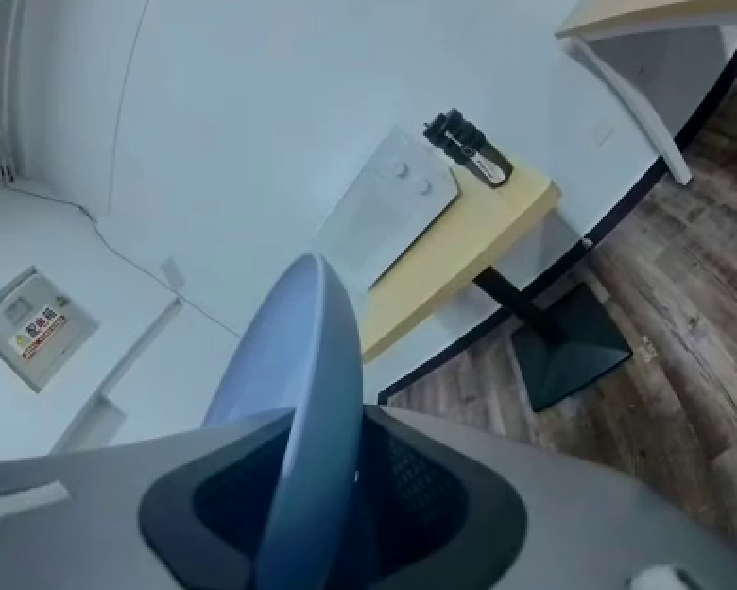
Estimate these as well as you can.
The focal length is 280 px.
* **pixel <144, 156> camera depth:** 1.032 m
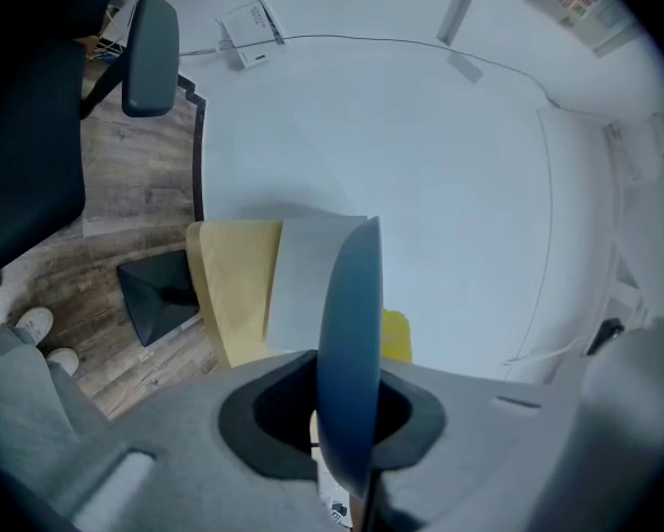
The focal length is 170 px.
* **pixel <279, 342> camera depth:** 0.394 m
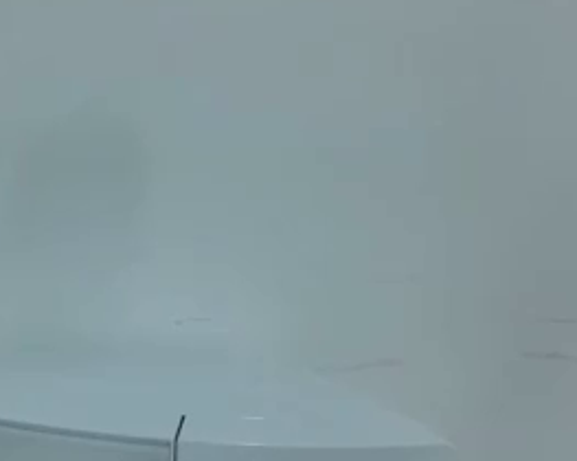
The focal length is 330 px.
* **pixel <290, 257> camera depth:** 0.426 m
